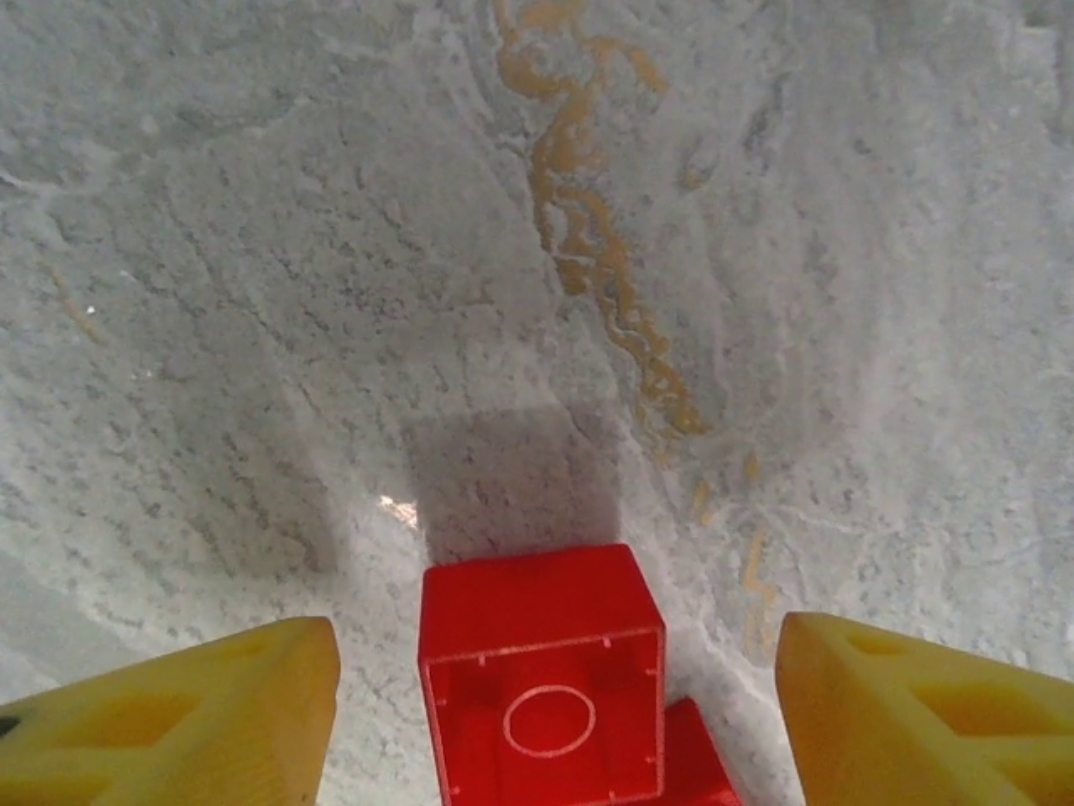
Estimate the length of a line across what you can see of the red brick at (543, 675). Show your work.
True size ≈ 3.2 cm
Opposite edges: (422, 675), (663, 675)
Size in the image = 663 - 422 = 241 px
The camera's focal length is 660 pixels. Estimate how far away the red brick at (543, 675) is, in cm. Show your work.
Distance from the camera = focal length × true size / size in the image = 660 × 3.2 / 241 = 8.8 cm
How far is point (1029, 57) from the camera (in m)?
0.088
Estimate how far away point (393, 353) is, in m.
0.091
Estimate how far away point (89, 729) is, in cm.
6.5
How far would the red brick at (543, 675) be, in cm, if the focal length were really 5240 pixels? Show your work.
Distance from the camera = focal length × true size / size in the image = 5240 × 3.2 / 241 = 69.6 cm
